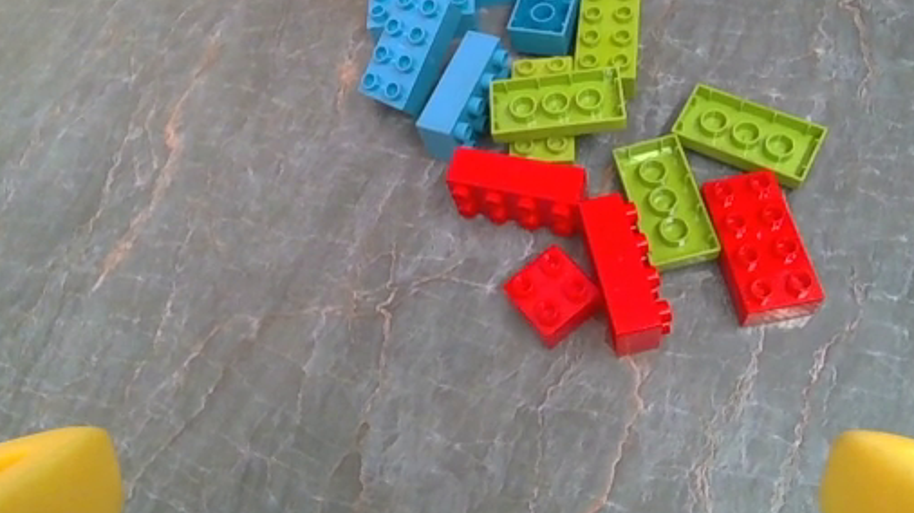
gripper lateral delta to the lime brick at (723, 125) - 0.12m right
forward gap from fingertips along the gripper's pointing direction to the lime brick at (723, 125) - 0.26m
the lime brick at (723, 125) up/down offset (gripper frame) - 0.05m down
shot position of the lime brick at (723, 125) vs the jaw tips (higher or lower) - higher
